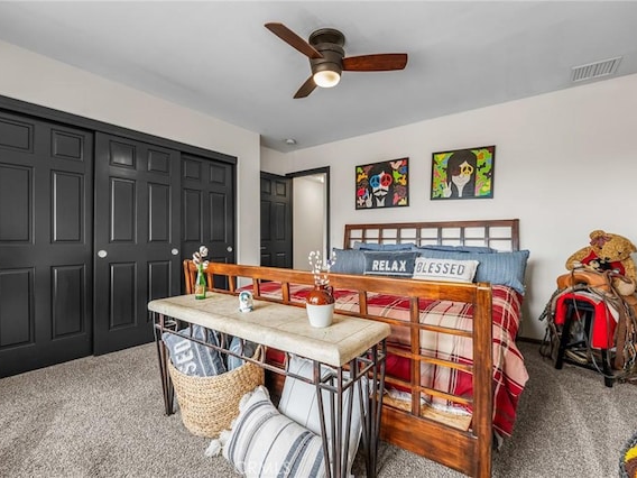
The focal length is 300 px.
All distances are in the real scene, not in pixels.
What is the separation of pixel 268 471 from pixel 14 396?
2.06 m

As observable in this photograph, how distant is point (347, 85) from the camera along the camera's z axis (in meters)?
2.84

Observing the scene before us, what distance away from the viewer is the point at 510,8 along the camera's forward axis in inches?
73.2

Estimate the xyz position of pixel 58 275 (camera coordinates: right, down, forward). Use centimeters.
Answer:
(-221, 31, 261)

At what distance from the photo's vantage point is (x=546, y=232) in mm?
3000

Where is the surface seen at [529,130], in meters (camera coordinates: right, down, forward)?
(2.18, -1.12, 3.07)

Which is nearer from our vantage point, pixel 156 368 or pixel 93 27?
pixel 93 27

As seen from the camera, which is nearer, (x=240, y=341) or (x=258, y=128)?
(x=240, y=341)

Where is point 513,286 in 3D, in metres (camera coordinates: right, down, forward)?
(1.67, 0.41, 2.55)

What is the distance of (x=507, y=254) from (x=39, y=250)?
13.2ft

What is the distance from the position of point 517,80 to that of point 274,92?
2.27m

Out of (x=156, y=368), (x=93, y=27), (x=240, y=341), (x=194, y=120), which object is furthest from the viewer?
(x=194, y=120)

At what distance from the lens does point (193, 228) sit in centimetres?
355

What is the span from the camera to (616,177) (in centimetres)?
270

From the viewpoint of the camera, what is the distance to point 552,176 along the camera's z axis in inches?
117

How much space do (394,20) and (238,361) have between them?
234 cm

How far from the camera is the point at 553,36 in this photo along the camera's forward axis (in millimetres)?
2117

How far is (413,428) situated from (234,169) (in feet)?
11.4

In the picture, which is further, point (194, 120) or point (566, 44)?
point (194, 120)

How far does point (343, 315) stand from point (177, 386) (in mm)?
1015

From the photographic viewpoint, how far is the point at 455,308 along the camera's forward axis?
5.82 ft

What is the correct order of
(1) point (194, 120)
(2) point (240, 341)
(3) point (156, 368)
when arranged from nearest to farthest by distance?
(2) point (240, 341) → (3) point (156, 368) → (1) point (194, 120)

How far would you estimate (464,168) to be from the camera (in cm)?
341
